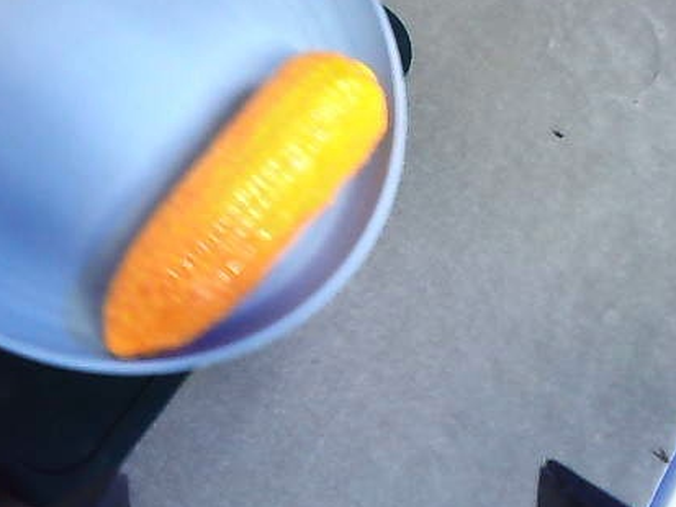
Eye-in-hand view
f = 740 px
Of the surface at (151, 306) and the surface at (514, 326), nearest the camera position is the surface at (151, 306).
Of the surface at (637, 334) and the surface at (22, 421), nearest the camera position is the surface at (22, 421).
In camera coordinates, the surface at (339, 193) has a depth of two hundred eighty-nine millimetres.
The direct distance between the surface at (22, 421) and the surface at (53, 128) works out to one hundred twelve millimetres.
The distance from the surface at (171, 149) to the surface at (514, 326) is one hundred seventy-five millimetres.
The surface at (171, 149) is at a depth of two hundred eighty-eight millimetres.
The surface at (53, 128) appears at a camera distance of two hundred seventy-six millimetres.
